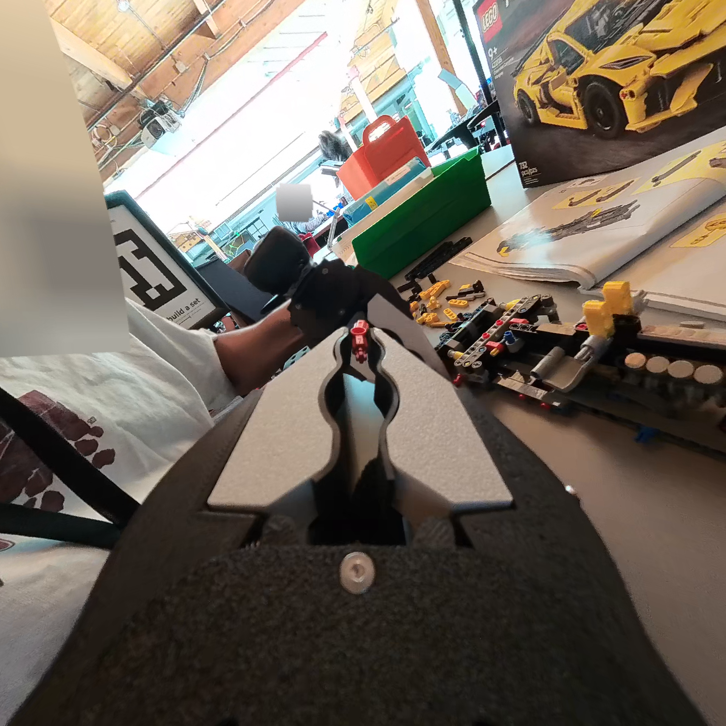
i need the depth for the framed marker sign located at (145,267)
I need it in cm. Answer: Approximately 63.0 cm
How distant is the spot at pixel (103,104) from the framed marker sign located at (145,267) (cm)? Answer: Approximately 526.2 cm
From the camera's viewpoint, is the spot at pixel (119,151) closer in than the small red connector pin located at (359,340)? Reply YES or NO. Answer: NO
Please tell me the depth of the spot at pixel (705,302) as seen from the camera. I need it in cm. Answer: Approximately 18.4 cm
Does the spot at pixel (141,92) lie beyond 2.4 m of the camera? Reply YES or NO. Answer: YES
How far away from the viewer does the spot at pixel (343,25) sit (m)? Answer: Approximately 4.493 m
